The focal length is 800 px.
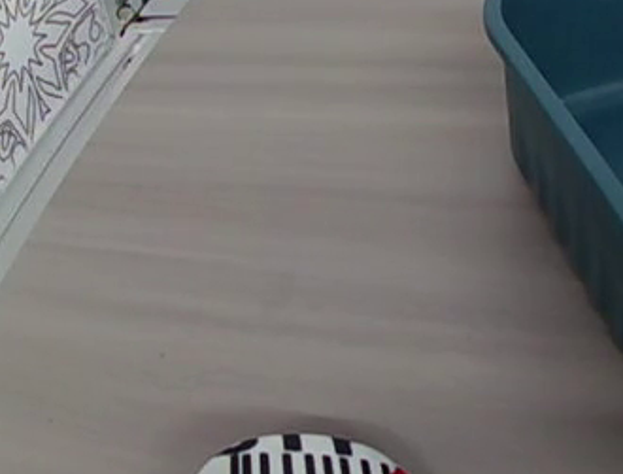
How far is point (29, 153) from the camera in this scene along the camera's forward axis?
419 mm

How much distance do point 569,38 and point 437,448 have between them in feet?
0.532

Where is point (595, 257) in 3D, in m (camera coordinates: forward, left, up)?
(0.210, -0.078, -0.006)

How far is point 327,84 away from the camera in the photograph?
0.342 meters

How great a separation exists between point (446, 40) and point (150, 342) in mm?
197

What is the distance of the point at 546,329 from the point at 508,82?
0.076m

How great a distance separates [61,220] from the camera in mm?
303

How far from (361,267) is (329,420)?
0.195ft

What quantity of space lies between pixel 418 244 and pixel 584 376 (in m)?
0.075

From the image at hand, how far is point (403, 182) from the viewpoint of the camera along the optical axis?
29.0 centimetres

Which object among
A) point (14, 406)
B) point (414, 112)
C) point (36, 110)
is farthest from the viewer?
point (36, 110)

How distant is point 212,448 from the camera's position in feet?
0.727

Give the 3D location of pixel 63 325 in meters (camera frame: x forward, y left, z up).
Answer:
(0.264, 0.087, -0.030)

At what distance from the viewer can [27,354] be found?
0.841 feet

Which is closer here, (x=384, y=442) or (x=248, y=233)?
(x=384, y=442)

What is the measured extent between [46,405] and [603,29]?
0.794 ft

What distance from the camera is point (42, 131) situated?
428 millimetres

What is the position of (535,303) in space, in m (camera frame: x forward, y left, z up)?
(0.242, -0.070, -0.021)

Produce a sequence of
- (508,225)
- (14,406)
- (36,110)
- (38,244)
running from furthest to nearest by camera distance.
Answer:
1. (36,110)
2. (38,244)
3. (508,225)
4. (14,406)

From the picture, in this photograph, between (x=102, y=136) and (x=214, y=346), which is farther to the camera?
(x=102, y=136)

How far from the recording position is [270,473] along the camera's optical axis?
17.5 centimetres

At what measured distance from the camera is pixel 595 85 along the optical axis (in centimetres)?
29.7

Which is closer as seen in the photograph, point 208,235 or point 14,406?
point 14,406
